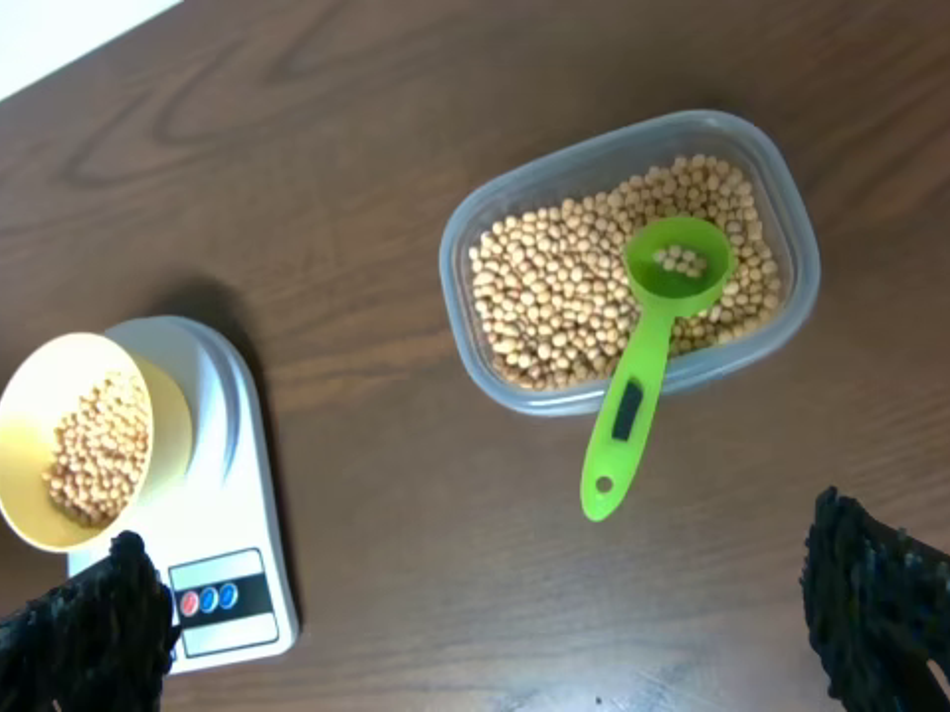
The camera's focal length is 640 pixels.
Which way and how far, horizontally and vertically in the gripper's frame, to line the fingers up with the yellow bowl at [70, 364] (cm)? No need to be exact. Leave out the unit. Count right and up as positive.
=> (-24, -9)
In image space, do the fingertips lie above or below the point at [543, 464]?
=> below
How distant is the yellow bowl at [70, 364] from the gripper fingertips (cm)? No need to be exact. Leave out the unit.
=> 37
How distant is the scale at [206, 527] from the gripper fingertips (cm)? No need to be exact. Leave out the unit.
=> 34
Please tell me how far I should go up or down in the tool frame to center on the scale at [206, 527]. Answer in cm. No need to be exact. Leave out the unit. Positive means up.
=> -19
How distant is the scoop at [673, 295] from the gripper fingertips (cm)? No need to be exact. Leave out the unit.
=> 22
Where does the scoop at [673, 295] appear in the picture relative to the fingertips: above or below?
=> above
